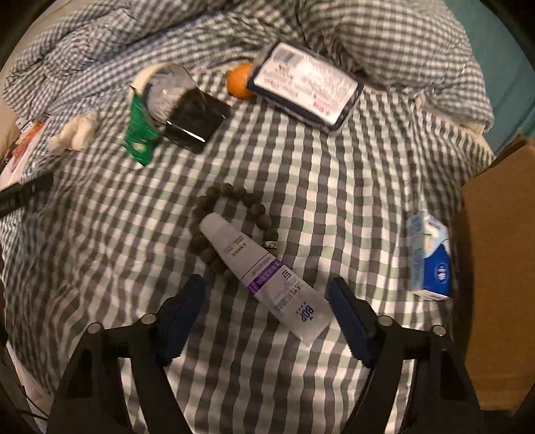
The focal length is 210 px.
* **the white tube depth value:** 13.3 cm.
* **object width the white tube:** 2.9 cm.
